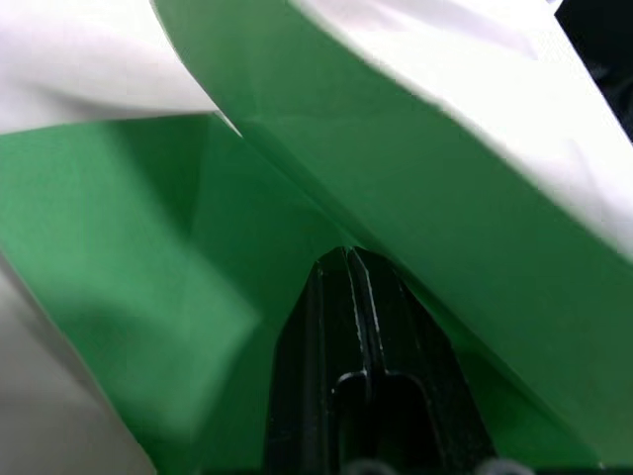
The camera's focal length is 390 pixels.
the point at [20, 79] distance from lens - 0.118 m
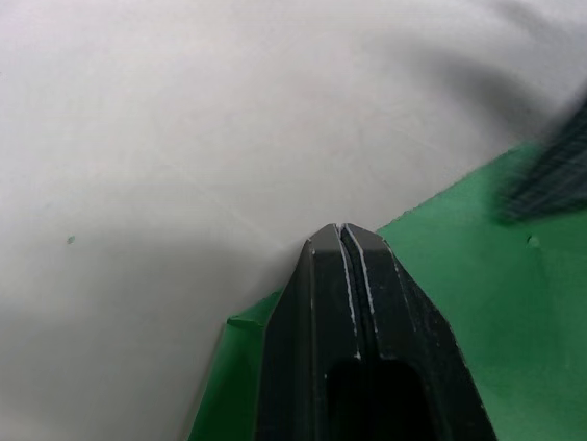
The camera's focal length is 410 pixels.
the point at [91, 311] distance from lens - 0.096 m
